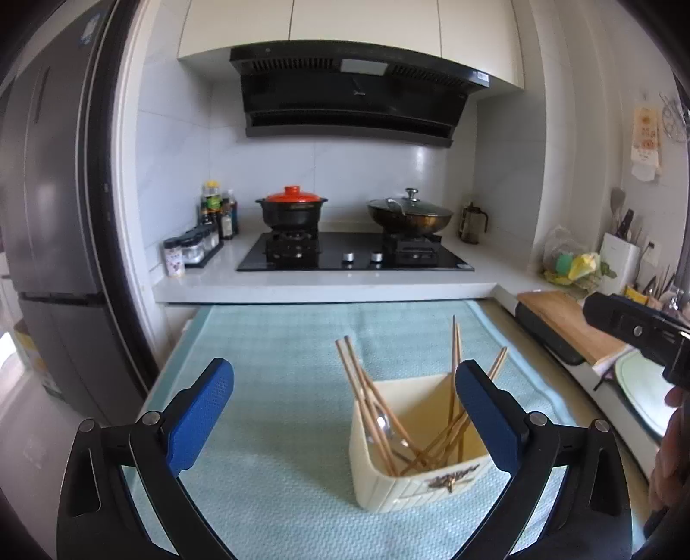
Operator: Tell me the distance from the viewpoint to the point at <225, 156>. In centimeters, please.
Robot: Estimated at 99.9 centimeters.
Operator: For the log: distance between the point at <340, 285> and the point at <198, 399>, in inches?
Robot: Just about 23.8 inches.
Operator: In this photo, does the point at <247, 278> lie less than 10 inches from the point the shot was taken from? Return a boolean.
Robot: False
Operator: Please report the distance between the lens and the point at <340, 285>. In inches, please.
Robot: The camera is 26.7 inches from the point at <340, 285>.
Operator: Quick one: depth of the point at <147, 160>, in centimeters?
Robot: 53.0 centimeters.
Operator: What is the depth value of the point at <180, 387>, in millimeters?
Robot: Close to 397 millimeters.
